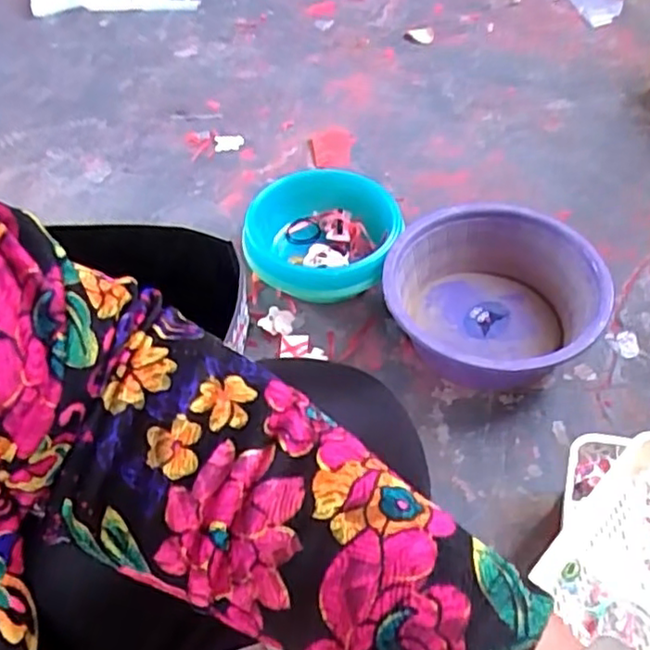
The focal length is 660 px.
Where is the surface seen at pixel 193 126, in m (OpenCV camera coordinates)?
(-0.287, -0.433, 1.429)

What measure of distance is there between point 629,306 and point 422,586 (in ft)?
2.901

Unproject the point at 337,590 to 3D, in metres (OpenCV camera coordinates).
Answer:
(0.004, 0.085, 0.210)

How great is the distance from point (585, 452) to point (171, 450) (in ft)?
1.972

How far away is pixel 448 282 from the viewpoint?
1.011 meters

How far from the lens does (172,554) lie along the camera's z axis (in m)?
0.240

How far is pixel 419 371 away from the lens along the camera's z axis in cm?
95.1

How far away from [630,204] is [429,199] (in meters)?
0.334

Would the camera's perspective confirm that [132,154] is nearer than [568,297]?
No

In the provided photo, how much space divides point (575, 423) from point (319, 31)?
48.13 inches

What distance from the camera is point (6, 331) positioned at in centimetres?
22.3

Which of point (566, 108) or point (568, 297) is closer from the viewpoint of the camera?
point (568, 297)

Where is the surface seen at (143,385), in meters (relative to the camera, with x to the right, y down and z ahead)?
(-0.072, 0.024, 0.258)

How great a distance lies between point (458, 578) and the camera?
20.6 cm

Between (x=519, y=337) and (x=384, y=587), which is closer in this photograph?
(x=384, y=587)

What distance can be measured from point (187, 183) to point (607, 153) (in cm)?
78.3

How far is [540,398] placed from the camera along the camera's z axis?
0.885 metres

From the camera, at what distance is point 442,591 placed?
0.659 feet

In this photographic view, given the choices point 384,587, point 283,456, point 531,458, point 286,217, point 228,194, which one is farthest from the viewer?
point 228,194

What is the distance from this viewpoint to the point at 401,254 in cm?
92.3

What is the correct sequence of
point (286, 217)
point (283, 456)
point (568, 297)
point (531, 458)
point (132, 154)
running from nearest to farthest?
1. point (283, 456)
2. point (531, 458)
3. point (568, 297)
4. point (286, 217)
5. point (132, 154)

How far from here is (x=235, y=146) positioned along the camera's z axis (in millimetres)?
1338

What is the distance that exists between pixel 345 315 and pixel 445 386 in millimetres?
207
